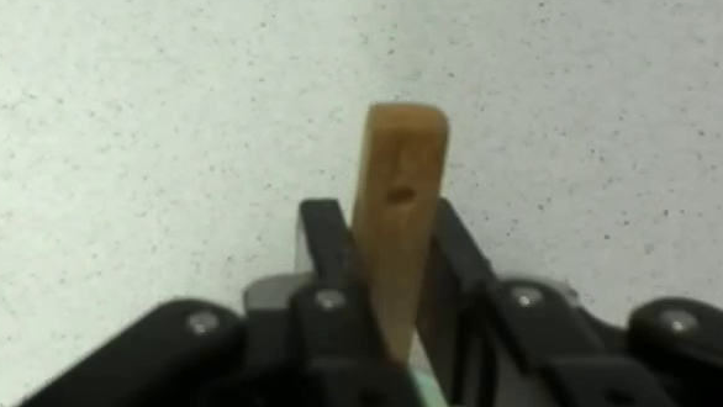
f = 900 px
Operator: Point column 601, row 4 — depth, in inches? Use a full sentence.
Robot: The distance from the camera to point column 601, row 4 is 17.3 inches.
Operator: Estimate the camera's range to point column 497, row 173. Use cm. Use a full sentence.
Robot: Point column 497, row 173 sits 41.5 centimeters from the camera.
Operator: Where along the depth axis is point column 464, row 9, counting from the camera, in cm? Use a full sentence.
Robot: Point column 464, row 9 is at a depth of 42.6 centimeters.
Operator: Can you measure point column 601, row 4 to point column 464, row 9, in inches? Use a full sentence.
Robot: Point column 601, row 4 and point column 464, row 9 are 2.5 inches apart.
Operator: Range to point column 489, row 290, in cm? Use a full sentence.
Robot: Measured from the camera, point column 489, row 290 is 13.6 centimeters away.
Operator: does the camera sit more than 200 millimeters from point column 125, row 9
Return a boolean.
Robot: true
